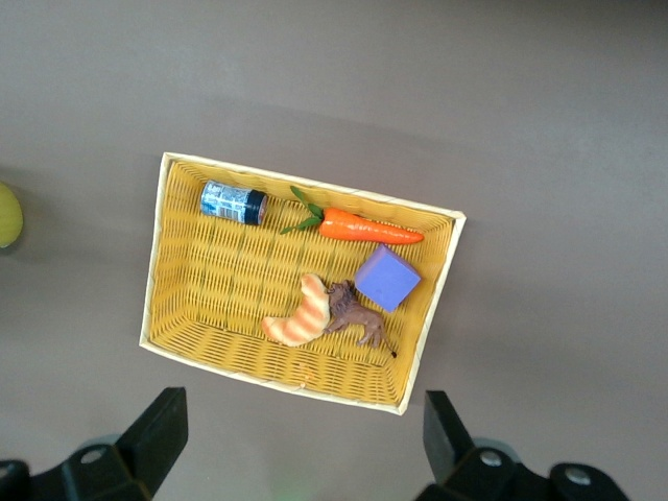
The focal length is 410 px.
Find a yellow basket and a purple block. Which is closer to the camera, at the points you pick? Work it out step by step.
Yellow basket: pixel (221, 273), depth ~ 60.4 cm
Purple block: pixel (386, 279), depth ~ 53.5 cm
Depths: 53.5 < 60.4
Answer: purple block
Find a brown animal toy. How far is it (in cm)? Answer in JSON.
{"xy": [347, 310], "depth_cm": 57.6}
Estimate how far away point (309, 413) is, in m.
0.642
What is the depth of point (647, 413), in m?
0.604
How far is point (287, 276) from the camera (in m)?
0.598
